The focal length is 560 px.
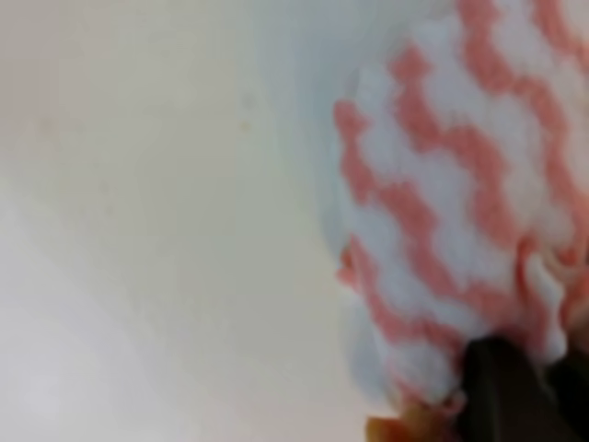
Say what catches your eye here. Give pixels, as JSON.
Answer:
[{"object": "rag", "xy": [459, 184]}]

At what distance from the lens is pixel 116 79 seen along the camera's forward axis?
0.129 m

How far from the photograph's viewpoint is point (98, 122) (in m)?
0.133
